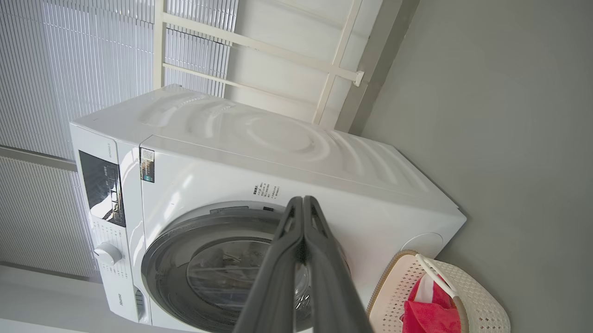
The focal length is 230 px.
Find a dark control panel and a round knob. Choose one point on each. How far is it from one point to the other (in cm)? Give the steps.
Dark control panel: pixel (99, 185), depth ≈ 41.9 cm
Round knob: pixel (107, 254), depth ≈ 48.6 cm
Offset across the image ≈ 15.6 cm
Depth offset = 48.6 − 41.9 = 6.7 cm
Straight-line distance = √(offset across the image² + depth offset²) = √(15.6² + 6.7²) = 17.0 cm
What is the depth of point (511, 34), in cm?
49.9
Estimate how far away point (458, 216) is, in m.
0.49
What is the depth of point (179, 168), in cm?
40.1
